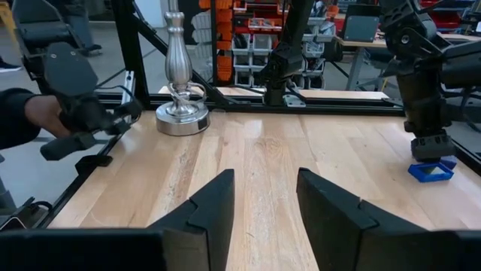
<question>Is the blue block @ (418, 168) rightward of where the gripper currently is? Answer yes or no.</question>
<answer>yes</answer>
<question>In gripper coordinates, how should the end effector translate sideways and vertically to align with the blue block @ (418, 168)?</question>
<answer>Go 30.8 cm to the right and 15.2 cm down.</answer>
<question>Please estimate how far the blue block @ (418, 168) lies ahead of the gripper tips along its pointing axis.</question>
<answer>29.0 cm from the fingertips.</answer>
